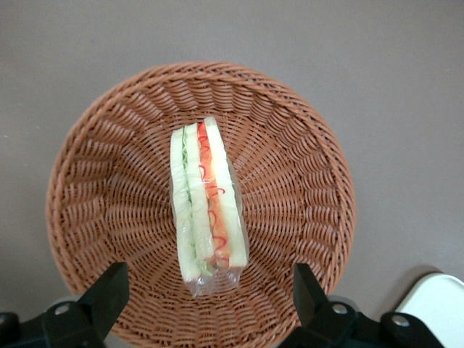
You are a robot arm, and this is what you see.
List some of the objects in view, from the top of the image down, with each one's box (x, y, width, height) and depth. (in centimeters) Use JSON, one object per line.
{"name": "brown wicker basket", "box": [46, 62, 309, 285], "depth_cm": 30.4}
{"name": "wrapped sandwich", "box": [170, 117, 79, 179], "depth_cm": 20.1}
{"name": "white plastic object", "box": [396, 273, 68, 75], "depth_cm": 34.3}

